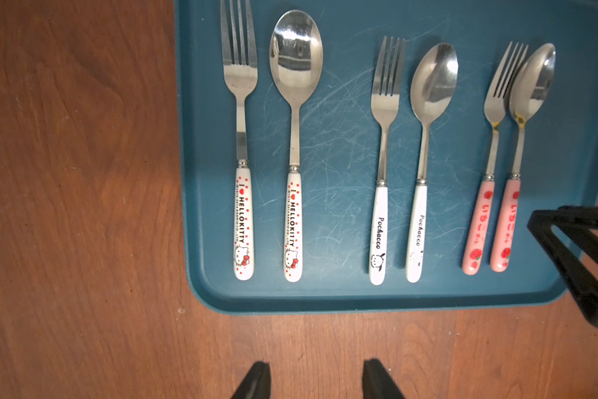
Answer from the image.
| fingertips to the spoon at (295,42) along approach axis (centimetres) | 13.0 |
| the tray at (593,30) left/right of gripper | right |
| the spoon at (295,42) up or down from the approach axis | up |
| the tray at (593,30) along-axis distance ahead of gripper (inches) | 7.8 |
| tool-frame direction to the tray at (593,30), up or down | up |
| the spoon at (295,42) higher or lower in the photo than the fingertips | higher |
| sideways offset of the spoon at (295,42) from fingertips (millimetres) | left: 16 |
